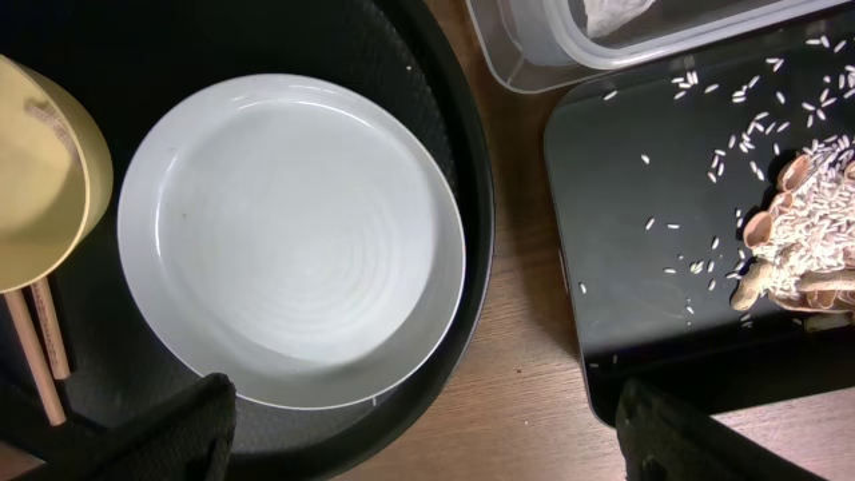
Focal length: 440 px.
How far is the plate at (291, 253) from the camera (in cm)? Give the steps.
Actual span ≈ 18.5 cm
Edges: (132, 159), (449, 322)
Apparent span = √((449 − 132)² + (322 − 159)²) = 356 px
Distance from the camera = focal length × actual span ÷ apparent span = 440 × 18.5 ÷ 356 = 22.9 cm
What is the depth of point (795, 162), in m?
0.230
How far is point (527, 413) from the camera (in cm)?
28.4
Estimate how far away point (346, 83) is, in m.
0.226
